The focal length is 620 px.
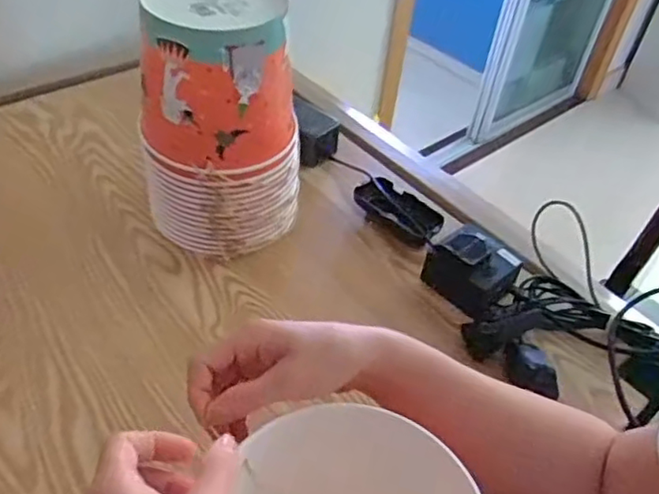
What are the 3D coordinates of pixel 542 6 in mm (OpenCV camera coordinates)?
(714, -803, 2140)

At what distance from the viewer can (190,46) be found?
0.517 metres

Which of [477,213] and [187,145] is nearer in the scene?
[187,145]

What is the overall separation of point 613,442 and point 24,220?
61.5 centimetres

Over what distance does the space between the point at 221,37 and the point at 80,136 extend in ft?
1.188

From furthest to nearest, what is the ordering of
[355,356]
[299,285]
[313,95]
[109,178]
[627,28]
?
[627,28]
[313,95]
[109,178]
[299,285]
[355,356]

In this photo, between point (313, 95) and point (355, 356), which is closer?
point (355, 356)

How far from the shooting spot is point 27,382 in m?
0.537

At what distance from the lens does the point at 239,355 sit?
38.8 centimetres

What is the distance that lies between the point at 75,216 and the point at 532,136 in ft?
7.337

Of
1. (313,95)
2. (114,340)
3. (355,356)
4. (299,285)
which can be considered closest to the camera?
(355,356)

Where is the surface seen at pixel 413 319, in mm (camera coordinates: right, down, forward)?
(84, 73, 623)

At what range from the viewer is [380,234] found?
0.713m

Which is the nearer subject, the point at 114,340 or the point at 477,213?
the point at 114,340

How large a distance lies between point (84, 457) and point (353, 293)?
300mm

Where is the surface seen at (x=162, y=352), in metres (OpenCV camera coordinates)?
(-0.155, 0.098, 0.569)

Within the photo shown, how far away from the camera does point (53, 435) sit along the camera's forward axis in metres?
0.504

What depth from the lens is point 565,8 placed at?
2171mm

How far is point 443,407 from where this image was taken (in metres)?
0.428

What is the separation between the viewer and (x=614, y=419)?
0.559 meters

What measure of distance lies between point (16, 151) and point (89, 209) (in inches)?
5.64

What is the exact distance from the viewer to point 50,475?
479 mm

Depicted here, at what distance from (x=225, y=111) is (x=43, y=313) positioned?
0.264 m
